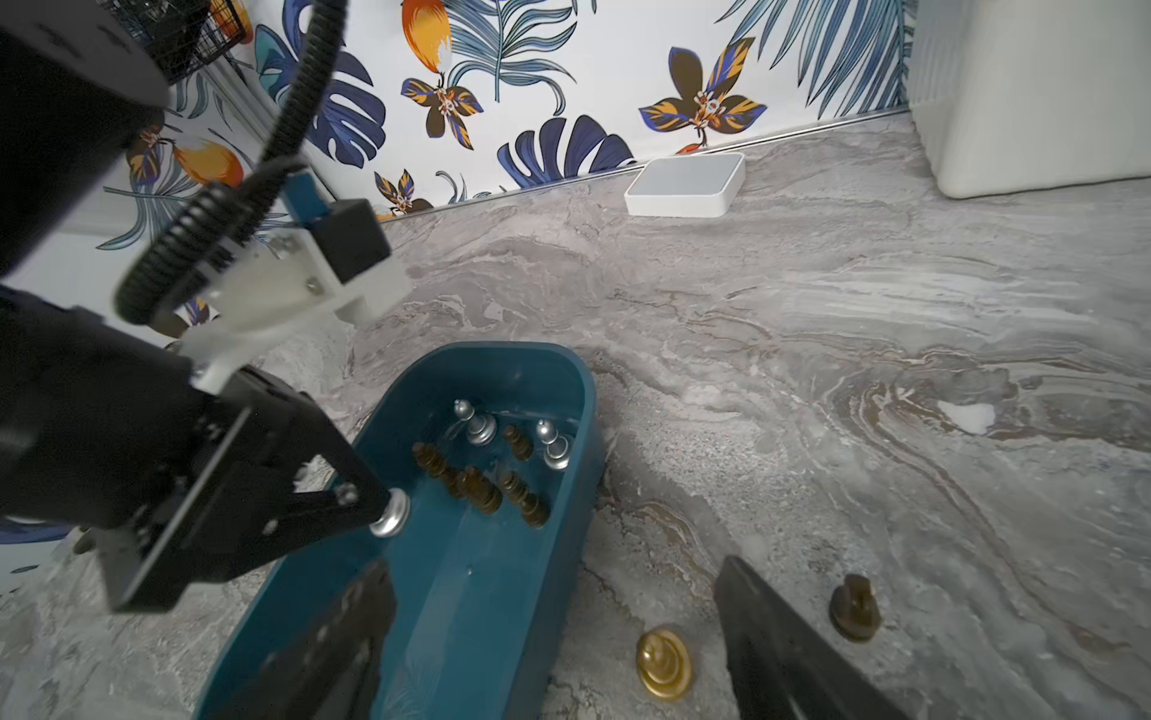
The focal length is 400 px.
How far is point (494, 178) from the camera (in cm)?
64.6
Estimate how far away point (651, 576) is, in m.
0.216
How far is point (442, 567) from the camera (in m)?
0.260
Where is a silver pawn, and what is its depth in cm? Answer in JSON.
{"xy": [481, 423], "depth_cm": 31.0}
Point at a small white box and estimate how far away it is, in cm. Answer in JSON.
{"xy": [689, 186], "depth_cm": 39.6}
